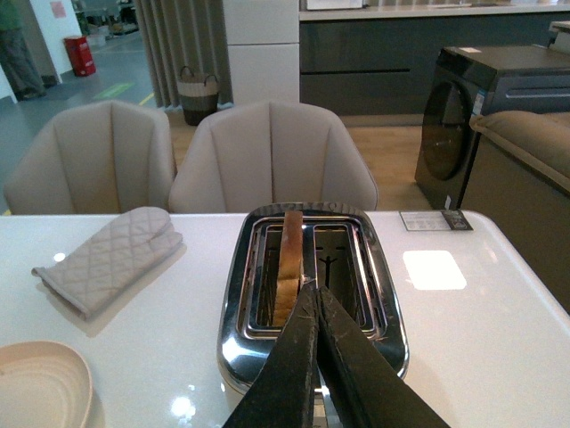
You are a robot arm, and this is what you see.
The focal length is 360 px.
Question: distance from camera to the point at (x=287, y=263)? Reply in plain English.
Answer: Its depth is about 31.6 centimetres.

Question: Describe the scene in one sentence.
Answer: A white table holds a shiny metal-rimmed appliance with a brown strip-like item on it, a quilted mitt and a pale round dish, with two padded chairs and dark cabinets behind.

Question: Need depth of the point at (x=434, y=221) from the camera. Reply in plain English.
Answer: 73.4 centimetres from the camera.

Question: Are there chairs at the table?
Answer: Yes, two padded ones.

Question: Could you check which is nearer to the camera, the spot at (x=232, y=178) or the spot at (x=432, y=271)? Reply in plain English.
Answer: Pretty sure it's the spot at (x=432, y=271).

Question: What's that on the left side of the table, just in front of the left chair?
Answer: It's a light grey quilted oven mitt.

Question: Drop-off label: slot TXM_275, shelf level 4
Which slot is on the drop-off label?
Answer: TXM_275

